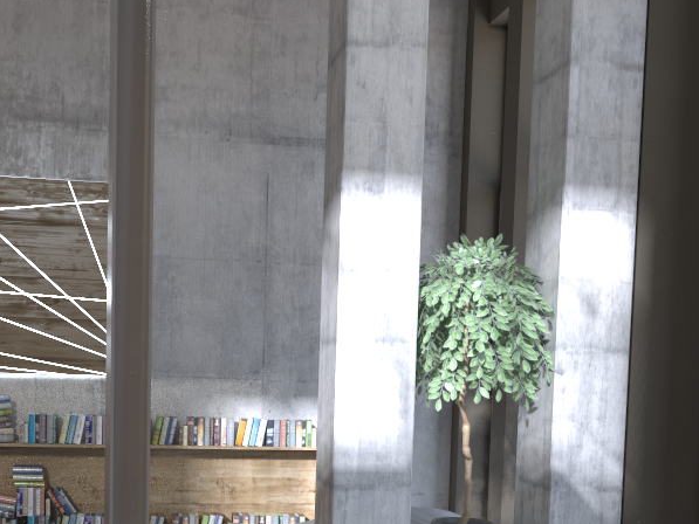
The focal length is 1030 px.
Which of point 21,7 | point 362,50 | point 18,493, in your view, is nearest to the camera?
point 362,50

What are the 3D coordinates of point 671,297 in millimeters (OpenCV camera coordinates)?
(1680, 191, 5422)

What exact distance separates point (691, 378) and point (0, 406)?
4.98 meters

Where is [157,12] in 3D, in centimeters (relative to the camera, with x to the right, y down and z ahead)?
(-150, -192, 844)

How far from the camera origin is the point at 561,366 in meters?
5.28

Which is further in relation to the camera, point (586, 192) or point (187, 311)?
point (187, 311)

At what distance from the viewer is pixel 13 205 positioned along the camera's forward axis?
8060mm

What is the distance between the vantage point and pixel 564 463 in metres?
5.24

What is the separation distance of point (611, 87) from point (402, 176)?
1.19 metres

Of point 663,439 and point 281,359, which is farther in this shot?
point 281,359

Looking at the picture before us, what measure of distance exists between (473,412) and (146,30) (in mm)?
7210

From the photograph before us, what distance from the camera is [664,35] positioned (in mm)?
5520

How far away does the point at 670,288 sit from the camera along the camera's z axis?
5426 mm

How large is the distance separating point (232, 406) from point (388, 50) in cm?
393

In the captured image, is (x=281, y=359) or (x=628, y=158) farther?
(x=281, y=359)

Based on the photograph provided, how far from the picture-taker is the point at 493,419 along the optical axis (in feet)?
25.2

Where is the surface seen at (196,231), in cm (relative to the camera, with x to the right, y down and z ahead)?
(-123, -24, 835)

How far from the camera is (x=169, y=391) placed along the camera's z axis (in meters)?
8.20

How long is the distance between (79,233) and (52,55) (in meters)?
1.37

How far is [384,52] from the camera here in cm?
522

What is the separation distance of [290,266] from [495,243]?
10.8 ft

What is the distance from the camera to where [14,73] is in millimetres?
8177

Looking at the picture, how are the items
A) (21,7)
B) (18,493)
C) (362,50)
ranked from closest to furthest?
1. (362,50)
2. (18,493)
3. (21,7)
